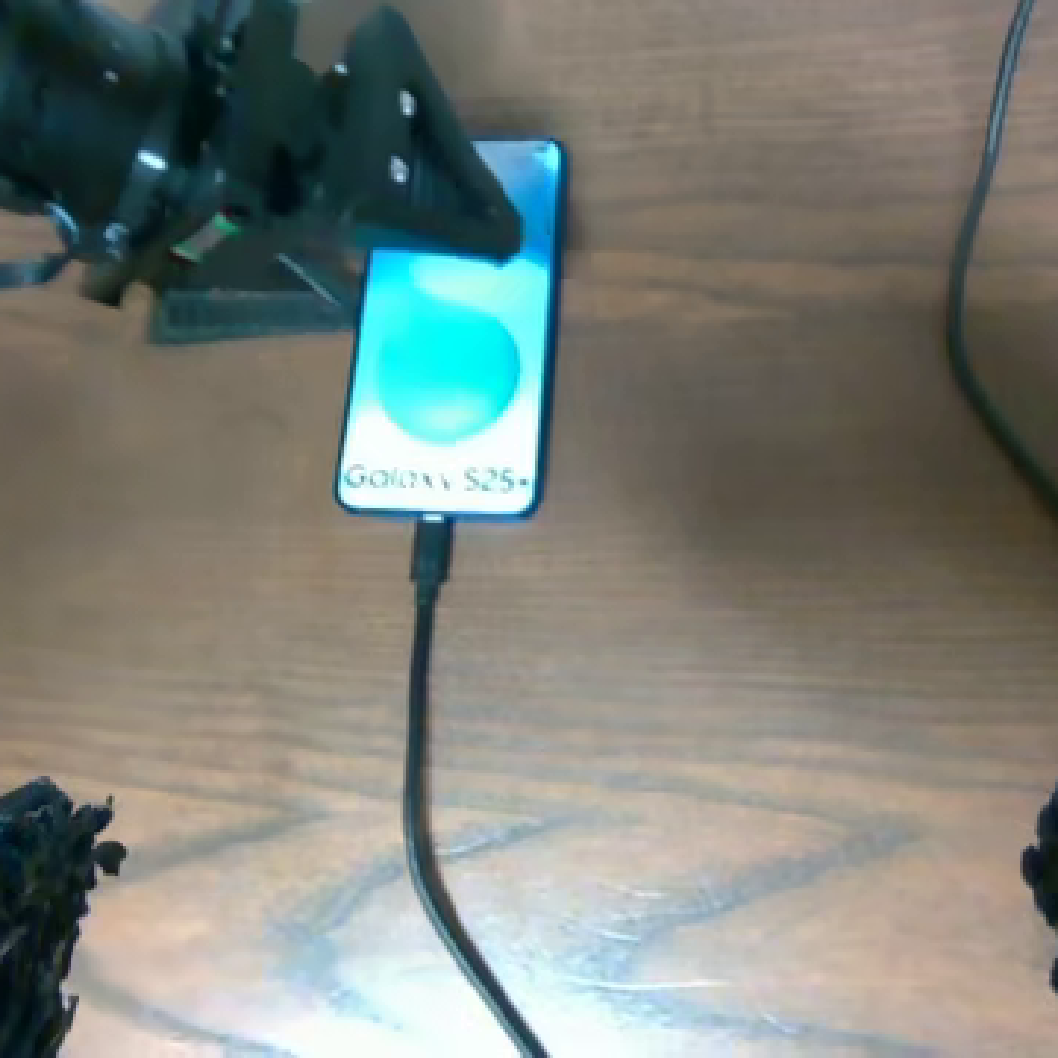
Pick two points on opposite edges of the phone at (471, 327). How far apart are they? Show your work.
True size ~ 7.5 cm
Edge pixels: (359, 318), (555, 335)
Apparent size = sqrt((555 - 359)**2 + (335 - 318)**2) = 197 px
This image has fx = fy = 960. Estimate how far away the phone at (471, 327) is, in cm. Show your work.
Distance from the camera = focal length * true size / apparent size = 960 * 7.5 / 197 = 36.5 cm
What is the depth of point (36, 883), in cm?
8.4
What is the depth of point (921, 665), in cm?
30.7
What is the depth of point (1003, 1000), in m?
0.28
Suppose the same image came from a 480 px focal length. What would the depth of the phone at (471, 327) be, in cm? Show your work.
Distance from the camera = focal length * true size / apparent size = 480 * 7.5 / 197 = 18.3 cm
